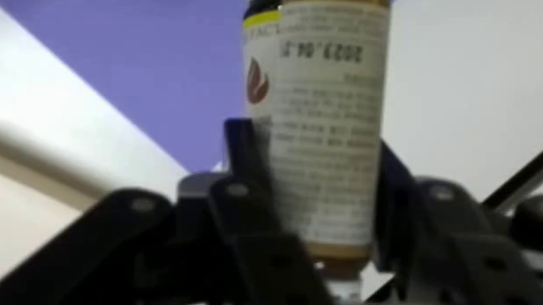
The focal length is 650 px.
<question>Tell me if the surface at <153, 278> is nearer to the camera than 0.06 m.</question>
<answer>No</answer>
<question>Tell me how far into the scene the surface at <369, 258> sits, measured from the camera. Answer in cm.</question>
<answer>About 15.0 cm from the camera.</answer>
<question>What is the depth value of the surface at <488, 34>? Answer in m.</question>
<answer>Looks like 0.358 m.</answer>
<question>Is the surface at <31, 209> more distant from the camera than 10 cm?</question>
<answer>Yes</answer>
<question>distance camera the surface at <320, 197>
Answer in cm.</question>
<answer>About 14.5 cm from the camera.</answer>
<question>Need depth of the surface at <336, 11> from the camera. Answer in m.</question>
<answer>I'd estimate 0.145 m.</answer>
